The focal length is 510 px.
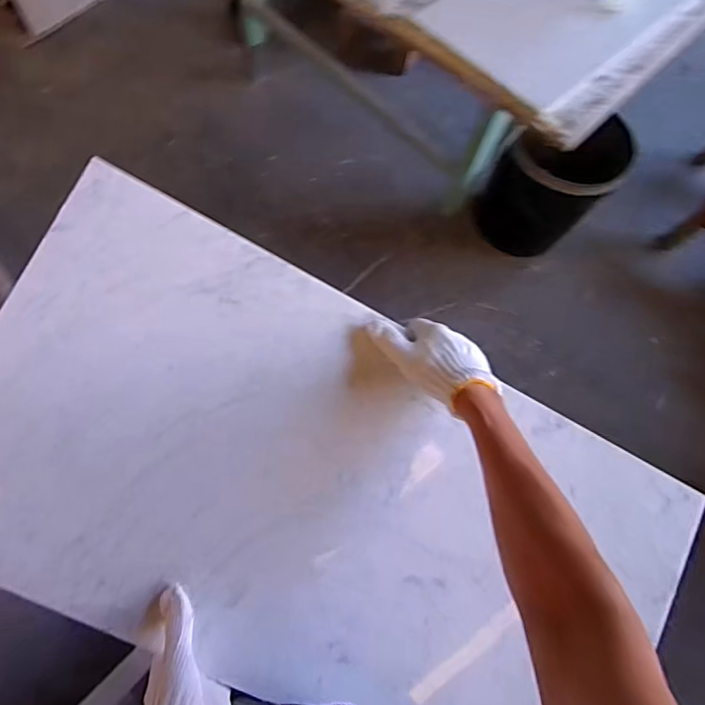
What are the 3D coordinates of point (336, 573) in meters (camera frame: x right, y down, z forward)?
(-0.020, 0.228, 0.541)

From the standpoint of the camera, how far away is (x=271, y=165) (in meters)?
1.689

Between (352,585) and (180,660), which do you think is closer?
(180,660)

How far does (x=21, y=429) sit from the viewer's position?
1.484ft

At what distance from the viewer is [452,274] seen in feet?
5.321

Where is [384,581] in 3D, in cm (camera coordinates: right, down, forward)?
(2.9, 23.8, 55.4)

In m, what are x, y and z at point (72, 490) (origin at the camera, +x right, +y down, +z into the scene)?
(-0.270, 0.133, 0.465)

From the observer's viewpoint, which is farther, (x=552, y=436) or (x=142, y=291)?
(x=552, y=436)

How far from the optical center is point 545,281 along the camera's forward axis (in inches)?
63.64

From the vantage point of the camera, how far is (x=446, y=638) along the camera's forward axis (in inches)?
22.60

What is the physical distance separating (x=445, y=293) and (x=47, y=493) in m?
1.319

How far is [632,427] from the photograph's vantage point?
1570mm

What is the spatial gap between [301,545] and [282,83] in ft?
5.448

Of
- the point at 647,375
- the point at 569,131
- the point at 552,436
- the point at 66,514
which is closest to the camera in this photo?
the point at 66,514

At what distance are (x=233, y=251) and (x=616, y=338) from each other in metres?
1.366

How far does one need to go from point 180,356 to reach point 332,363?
159 millimetres

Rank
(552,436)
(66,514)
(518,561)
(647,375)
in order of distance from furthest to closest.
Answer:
(647,375) → (552,436) → (66,514) → (518,561)

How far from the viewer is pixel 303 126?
1673mm

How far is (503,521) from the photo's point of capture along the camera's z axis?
0.430m

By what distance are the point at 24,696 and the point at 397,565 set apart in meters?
1.229

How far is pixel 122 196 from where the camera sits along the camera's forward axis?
48.2 cm

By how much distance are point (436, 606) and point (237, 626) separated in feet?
0.695
